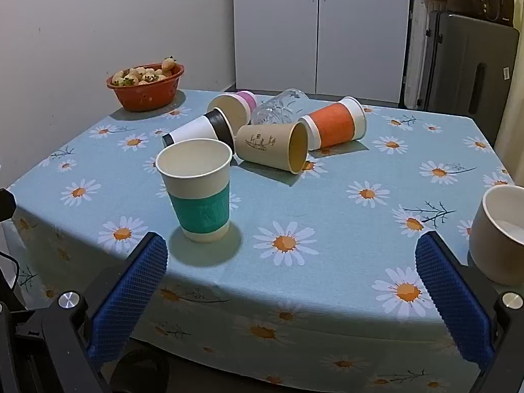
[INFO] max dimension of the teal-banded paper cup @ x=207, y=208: 0.105 metres.
